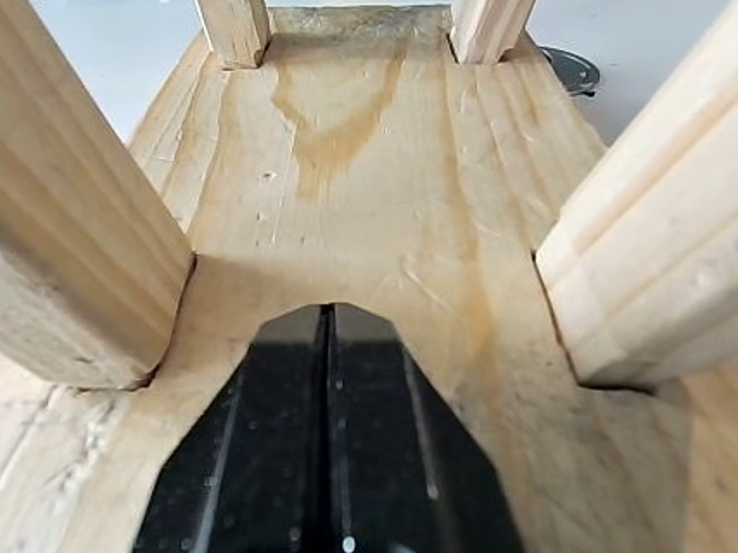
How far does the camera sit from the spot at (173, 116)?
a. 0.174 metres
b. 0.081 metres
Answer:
a.
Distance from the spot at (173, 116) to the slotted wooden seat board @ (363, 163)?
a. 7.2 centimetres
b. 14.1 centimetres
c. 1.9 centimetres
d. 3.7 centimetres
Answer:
a.
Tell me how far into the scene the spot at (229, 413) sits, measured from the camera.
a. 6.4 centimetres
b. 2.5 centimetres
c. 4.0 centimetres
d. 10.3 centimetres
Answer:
a.
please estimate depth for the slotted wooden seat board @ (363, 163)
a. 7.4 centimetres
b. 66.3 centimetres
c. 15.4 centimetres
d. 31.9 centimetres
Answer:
c.
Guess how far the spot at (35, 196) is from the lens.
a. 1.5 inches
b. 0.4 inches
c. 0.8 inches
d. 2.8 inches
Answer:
d.
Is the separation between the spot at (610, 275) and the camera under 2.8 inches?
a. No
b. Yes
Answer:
a.
